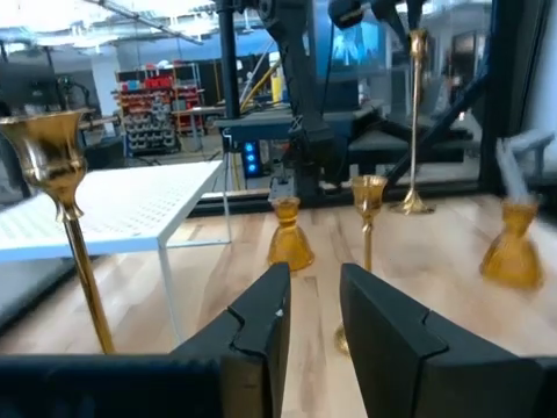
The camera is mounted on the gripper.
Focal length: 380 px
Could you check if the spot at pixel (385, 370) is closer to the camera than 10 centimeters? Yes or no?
Yes
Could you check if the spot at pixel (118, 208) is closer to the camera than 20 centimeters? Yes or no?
No
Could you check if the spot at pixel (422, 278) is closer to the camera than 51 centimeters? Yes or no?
Yes
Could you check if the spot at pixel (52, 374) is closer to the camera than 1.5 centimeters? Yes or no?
No
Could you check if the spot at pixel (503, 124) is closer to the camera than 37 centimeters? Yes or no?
No
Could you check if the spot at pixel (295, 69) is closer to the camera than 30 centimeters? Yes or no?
No
